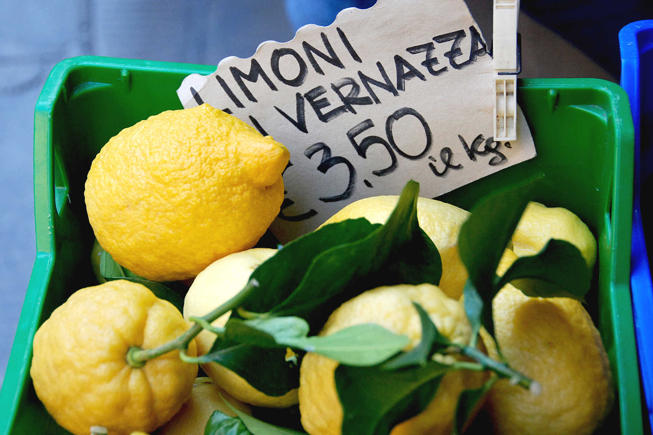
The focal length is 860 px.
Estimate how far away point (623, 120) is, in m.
0.47
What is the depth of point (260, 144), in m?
0.45
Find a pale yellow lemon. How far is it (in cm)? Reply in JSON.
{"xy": [213, 297], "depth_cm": 42.7}
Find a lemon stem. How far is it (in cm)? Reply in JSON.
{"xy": [191, 334], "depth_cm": 35.7}
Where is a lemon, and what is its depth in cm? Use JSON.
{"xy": [184, 190], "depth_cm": 44.1}
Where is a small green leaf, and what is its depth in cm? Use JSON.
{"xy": [327, 346], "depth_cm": 31.7}
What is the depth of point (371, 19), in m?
0.50
